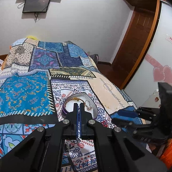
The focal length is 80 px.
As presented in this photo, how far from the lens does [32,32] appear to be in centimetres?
89.9

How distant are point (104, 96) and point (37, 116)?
268 millimetres

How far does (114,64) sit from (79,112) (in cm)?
228.2

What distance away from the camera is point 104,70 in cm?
201.8

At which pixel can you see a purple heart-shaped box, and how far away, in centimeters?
[64,110], 19.5 centimeters

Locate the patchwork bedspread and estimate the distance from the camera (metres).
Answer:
[23, 92], 0.213 metres

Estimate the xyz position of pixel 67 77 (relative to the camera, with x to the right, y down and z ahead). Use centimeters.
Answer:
(-8.2, -3.6, 34.8)

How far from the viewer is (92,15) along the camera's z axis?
1131 mm

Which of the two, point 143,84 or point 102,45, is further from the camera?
point 102,45

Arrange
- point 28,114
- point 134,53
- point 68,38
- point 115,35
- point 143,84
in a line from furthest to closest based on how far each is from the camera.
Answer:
point 115,35, point 134,53, point 68,38, point 143,84, point 28,114

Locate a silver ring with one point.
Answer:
(88, 105)

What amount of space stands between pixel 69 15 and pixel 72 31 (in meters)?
0.318

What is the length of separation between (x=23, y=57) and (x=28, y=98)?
0.384 metres

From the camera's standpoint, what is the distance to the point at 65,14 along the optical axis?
94.7cm

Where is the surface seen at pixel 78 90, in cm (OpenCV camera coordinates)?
(-3.0, 1.7, 32.0)

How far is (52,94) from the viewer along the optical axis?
25.6 centimetres

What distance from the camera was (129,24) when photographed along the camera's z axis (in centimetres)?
146.6

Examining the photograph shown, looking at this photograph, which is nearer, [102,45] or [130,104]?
[130,104]

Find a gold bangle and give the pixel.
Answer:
(74,98)

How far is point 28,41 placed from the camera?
1.672ft

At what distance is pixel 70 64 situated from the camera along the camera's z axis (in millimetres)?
585
